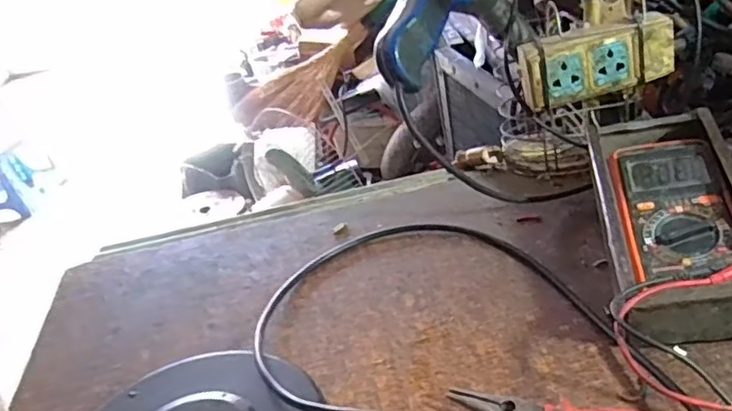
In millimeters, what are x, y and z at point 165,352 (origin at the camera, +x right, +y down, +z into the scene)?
(-141, 108, 483)

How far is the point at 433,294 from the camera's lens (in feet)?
1.580

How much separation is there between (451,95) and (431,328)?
2.493ft

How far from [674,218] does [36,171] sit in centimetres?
269.3

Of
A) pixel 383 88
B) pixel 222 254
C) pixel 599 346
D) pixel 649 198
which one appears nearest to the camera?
pixel 599 346

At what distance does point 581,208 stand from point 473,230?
103 millimetres

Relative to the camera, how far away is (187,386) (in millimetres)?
427

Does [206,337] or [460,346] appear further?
[206,337]

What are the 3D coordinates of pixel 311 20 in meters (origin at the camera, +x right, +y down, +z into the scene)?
(-0.121, -0.463, 1.655)

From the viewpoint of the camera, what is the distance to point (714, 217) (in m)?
0.410

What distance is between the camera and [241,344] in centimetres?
47.7

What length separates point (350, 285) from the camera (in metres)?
0.508

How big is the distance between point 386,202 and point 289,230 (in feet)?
0.305

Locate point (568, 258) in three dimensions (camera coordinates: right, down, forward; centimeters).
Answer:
(16.5, 4.3, 48.2)

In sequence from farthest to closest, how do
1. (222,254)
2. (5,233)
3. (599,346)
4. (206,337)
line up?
(5,233), (222,254), (206,337), (599,346)

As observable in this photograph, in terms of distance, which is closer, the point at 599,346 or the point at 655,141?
the point at 599,346

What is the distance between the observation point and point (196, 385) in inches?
16.73

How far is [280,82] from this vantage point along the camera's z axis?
2327mm

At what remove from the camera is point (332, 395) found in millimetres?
417

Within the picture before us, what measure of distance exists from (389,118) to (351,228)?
1.429m

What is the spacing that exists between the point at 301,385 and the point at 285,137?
5.403 ft

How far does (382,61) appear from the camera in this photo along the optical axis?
459mm
